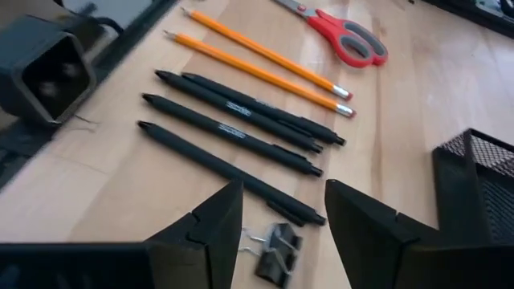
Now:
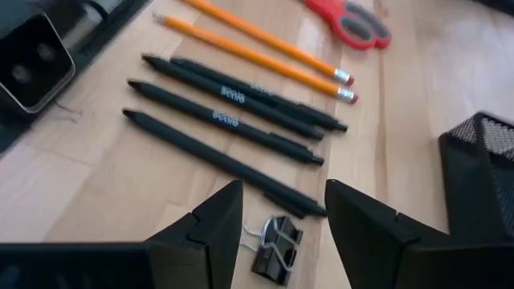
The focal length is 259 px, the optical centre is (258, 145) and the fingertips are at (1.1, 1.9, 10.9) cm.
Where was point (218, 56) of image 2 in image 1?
[225, 71]
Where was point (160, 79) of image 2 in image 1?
[171, 92]
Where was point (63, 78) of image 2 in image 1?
[83, 92]
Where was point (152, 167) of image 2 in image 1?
[163, 176]
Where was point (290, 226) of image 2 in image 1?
[290, 233]
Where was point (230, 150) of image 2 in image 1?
[235, 161]
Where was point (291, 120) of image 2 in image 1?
[292, 133]
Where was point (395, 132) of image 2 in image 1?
[390, 147]
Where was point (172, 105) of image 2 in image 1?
[182, 118]
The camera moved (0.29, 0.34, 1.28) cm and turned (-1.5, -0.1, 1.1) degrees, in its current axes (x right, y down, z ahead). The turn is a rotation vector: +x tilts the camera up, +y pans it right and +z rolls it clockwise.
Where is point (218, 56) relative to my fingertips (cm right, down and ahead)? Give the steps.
Same point in image 1: (225, 71)
Lens distortion: small
With the camera's turn undone = (225, 71) rotated by (1.5, 0.1, -1.1) degrees = (224, 64)
Shift in y = 64 - 56 = 8 px, too small to triangulate
Depth ≈ 21.4 cm
Right of the camera = (x - centre x) · depth / focal length = (218 - 258) · 21.4 / 259 = -3.3 cm
Down from the camera = (y - centre y) · depth / focal length = (56 - 145) · 21.4 / 259 = -7.4 cm
Offset = (right, down, depth) - fingertips = (-3.3, -7.4, 21.4) - (1.1, 1.9, 10.9) = (-4.4, -9.3, 10.5) cm
Between the fingers? no
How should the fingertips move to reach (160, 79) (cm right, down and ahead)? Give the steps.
Same point in image 1: (171, 92)
Lens distortion: small
With the camera's turn undone = (171, 92) rotated by (1.5, 0.1, -1.1) degrees = (170, 87)
Shift in x = 170 - 160 = 10 px
Pixels from centre = 170 - 258 = -88 px
Depth = (focal length · move right - pixels from centre · move ahead) / shift = (259 · 0.29 - (-88) · 1.28) / 10 = (75.11 - (-112.64)) / 10 = 187.75 / 10 = 18.8 cm
Right of the camera = (x - centre x) · depth / focal length = (160 - 258) · 18.8 / 259 = -7.1 cm
Down from the camera = (y - centre y) · depth / focal length = (79 - 145) · 18.8 / 259 = -4.8 cm
Offset = (right, down, depth) - fingertips = (-7.1, -4.8, 18.8) - (1.1, 1.9, 10.9) = (-8.2, -6.7, 7.9) cm
Between the fingers? no
